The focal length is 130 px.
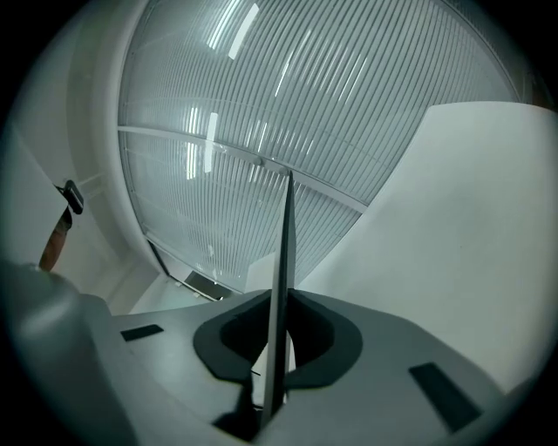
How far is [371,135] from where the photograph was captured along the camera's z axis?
0.357 meters

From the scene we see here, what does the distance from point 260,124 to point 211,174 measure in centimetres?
35.1

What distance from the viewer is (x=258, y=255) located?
80.0 centimetres

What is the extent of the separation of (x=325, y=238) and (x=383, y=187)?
0.327 m

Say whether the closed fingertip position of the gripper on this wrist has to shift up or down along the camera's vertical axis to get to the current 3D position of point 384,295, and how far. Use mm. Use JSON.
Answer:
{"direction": "down", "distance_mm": 115}

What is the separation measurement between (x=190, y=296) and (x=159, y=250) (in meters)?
0.944

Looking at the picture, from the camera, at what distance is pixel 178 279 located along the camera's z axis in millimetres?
1939

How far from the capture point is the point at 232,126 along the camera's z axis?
469 millimetres

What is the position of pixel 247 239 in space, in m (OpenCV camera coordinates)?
(-0.188, 0.099, 0.745)

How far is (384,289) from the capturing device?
0.780ft

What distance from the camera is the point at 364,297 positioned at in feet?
0.956

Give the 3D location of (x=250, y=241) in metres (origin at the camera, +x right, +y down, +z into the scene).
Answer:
(-0.168, 0.115, 0.747)

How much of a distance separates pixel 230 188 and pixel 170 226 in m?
0.859

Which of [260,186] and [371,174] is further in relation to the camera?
[260,186]

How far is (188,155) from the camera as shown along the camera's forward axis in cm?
58.4

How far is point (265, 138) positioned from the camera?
1.528 feet

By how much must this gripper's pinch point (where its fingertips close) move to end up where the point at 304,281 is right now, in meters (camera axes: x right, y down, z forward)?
(0.165, 0.325, 0.674)

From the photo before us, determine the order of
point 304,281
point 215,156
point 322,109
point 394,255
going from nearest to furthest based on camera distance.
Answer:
point 394,255 < point 322,109 < point 215,156 < point 304,281

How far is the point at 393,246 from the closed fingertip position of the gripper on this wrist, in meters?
0.326

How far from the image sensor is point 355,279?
361 millimetres

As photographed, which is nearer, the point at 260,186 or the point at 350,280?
the point at 350,280

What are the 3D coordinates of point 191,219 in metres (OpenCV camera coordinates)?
(-0.637, -0.021, 0.847)

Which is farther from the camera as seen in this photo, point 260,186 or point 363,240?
point 260,186

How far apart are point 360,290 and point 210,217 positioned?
0.836 m

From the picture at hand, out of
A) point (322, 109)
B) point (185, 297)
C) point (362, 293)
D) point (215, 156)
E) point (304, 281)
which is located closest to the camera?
point (362, 293)

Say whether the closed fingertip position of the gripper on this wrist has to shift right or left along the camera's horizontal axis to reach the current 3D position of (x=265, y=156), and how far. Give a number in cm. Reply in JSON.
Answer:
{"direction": "left", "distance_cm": 5.0}

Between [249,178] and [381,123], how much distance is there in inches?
22.17
